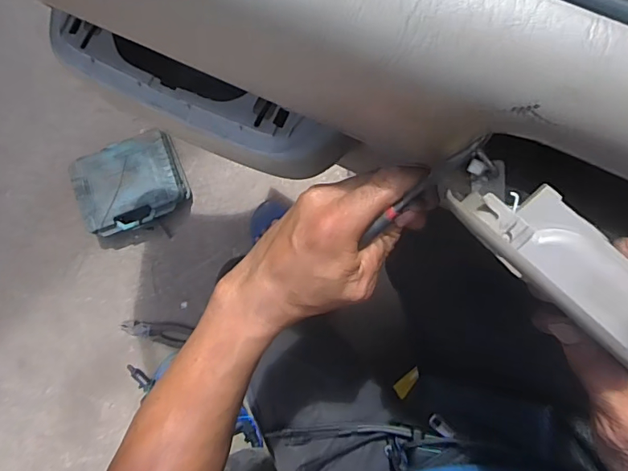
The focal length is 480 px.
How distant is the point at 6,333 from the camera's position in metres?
1.08

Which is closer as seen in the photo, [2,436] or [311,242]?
[311,242]

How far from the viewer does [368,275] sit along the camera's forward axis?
0.29 meters

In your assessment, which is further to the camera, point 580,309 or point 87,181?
point 87,181

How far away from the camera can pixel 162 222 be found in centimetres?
105.7

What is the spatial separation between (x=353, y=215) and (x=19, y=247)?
1071mm

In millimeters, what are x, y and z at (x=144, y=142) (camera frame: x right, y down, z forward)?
(-363, -199, 998)

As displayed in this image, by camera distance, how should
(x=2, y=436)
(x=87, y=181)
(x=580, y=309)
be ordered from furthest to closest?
1. (x=2, y=436)
2. (x=87, y=181)
3. (x=580, y=309)

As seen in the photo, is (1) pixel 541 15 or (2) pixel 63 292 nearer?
(1) pixel 541 15

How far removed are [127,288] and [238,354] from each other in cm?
83.8

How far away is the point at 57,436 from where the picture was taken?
1.09 metres

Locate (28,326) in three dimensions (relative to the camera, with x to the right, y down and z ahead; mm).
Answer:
(-668, 214, 1070)

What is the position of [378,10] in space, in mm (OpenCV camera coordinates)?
(25, -88, 190)

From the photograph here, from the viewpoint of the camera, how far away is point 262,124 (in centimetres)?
40.6

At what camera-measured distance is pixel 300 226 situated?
0.933ft

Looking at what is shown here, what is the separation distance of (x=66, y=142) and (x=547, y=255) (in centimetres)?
107.2

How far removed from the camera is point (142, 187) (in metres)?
1.01

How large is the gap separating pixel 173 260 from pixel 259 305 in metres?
0.82

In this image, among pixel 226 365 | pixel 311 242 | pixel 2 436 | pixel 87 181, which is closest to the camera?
pixel 311 242

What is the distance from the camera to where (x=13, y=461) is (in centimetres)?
110.3

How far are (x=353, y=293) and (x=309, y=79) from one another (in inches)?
5.07

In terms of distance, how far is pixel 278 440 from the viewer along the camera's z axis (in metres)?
0.55

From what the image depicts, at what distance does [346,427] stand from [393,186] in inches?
14.14
